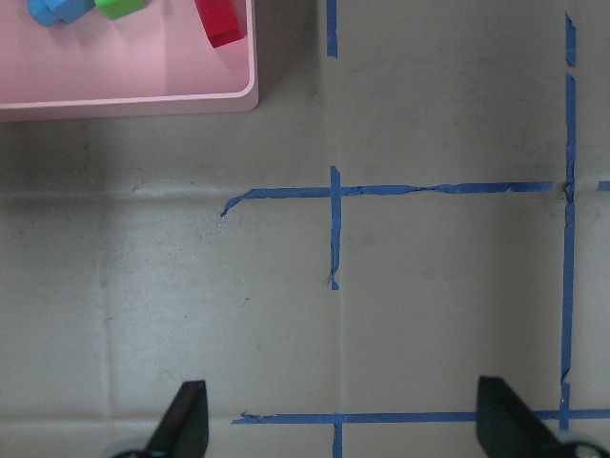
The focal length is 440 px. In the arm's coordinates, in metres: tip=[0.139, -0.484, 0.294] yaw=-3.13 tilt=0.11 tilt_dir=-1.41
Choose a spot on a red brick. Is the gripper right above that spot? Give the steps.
Red brick: at (221, 21)
Spot straight below the gripper: (325, 284)
Error right in the picture ≈ -0.091 m
Error up in the picture ≈ 0.253 m
Picture right, in the arm's axes = (cos(yaw), sin(yaw)) = (cos(-3.13), sin(-3.13)) = (-1.000, -0.012)
Picture up, in the arm's axes = (-sin(yaw), cos(yaw)) = (0.012, -1.000)
Move = error right × picture right + error up × picture up = -0.091 × (-1.000, -0.012) + 0.253 × (0.012, -1.000) = (0.094, -0.252) m
Target = tip + move = (0.139, -0.484) + (0.094, -0.252) = (0.233, -0.736) m
Length of the move = √(0.094² + (-0.252)²) = 0.269 m
Lined up (within 0.02 m)? 0.269 ≥ 0.02, so no
